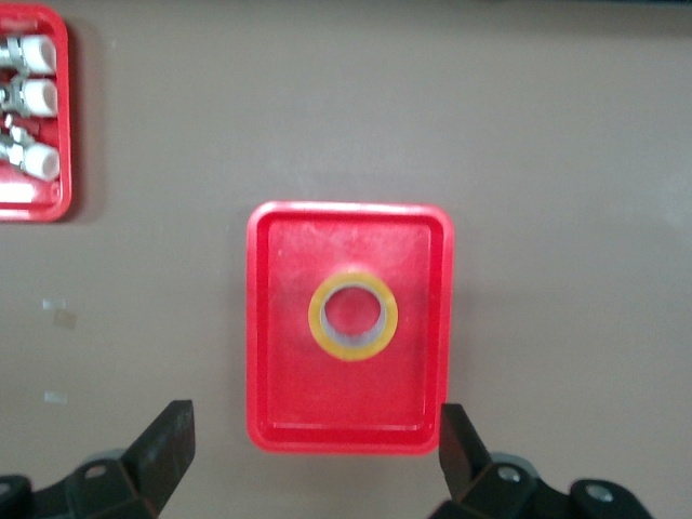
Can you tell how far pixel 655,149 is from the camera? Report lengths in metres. 0.554 m
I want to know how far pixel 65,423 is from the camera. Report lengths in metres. 0.579 m
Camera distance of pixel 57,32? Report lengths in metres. 0.507 m
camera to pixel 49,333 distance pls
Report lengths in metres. 0.569 m
